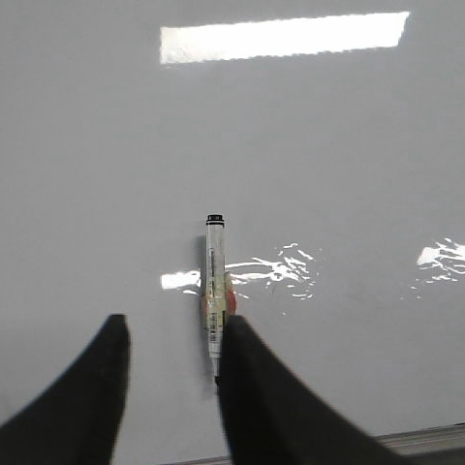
### Sideways, where's the marker compared to the fingertips, in mm?
Taken left-right from the claw, the marker is located 37 mm right.

### What's the remaining forward stroke to the marker, in mm?
In the pointing direction, the distance still to close between the jaws and the marker is 247 mm.

